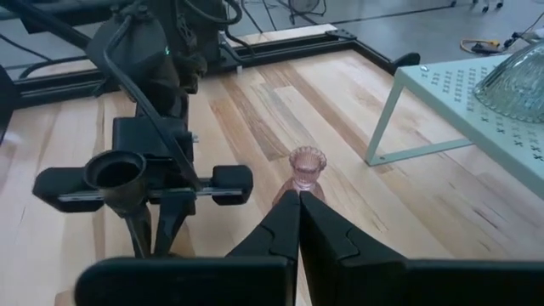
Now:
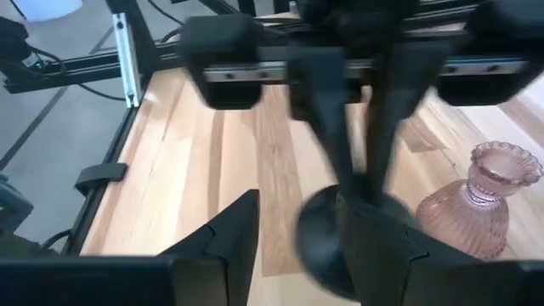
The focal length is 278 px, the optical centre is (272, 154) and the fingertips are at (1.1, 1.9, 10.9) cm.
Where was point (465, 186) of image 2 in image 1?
[294, 181]
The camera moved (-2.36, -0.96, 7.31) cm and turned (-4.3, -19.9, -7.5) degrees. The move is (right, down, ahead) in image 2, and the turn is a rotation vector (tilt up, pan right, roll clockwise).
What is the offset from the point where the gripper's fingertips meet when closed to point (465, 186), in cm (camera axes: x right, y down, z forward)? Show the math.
Match in image 1: (294, 181)
Lens distortion: small
Without the rotation = (294, 181) rotated by (4.3, 19.9, 7.5) degrees = (395, 171)
Parallax in x = 395 − 465 = -70 px
Pixels from centre = 395 − 272 = 123 px
Depth = (focal length × move right − pixels from centre × move ahead) ÷ parallax = (278 × (-2.36) − 123 × 7.31) ÷ (-70) = (-656.08 − 899.13) ÷ (-70) = -1555.21 ÷ (-70) = 22.2 cm
Right of the camera = (x − centre x) × depth ÷ focal length = (465 − 272) × 22.2 ÷ 278 = 15.4 cm
Down from the camera = (y − centre y) × depth ÷ focal length = (186 − 154) × 22.2 ÷ 278 = 2.6 cm
From the fingertips = (right, down, depth) − fingertips = (15.4, 2.6, 22.2) − (1.1, 1.9, 10.9) = (14.3, 0.7, 11.3) cm
Would closing now pinch that exact spot? no
